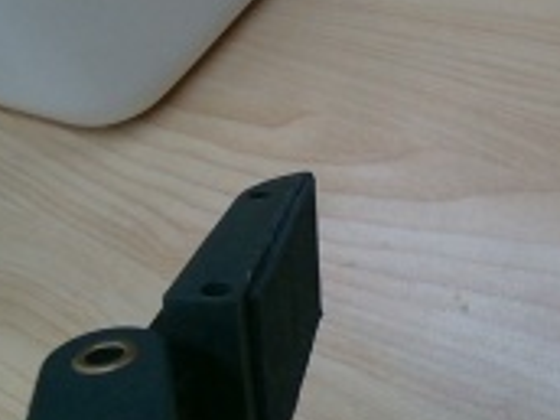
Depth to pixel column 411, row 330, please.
about 20.7 centimetres
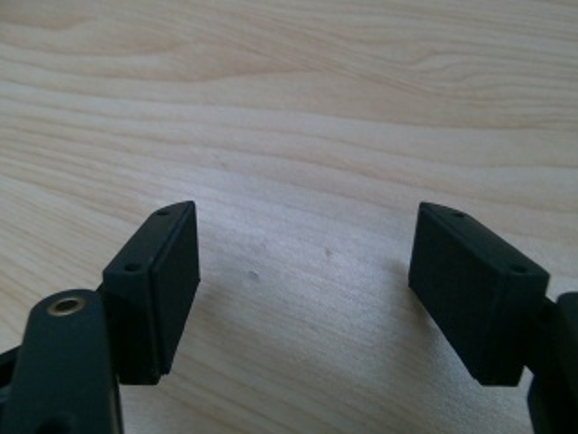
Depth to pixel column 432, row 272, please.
about 8.6 centimetres
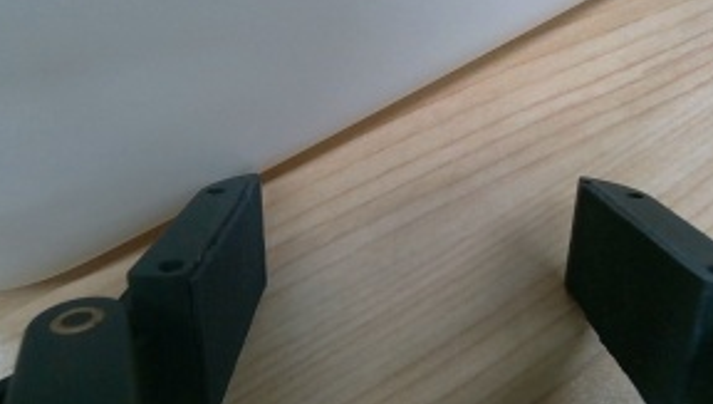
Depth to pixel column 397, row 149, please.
about 12.1 centimetres
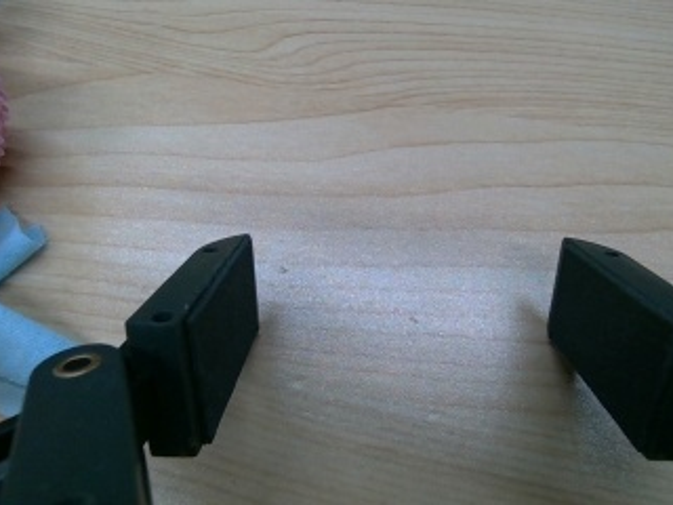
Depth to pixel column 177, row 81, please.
about 14.4 centimetres
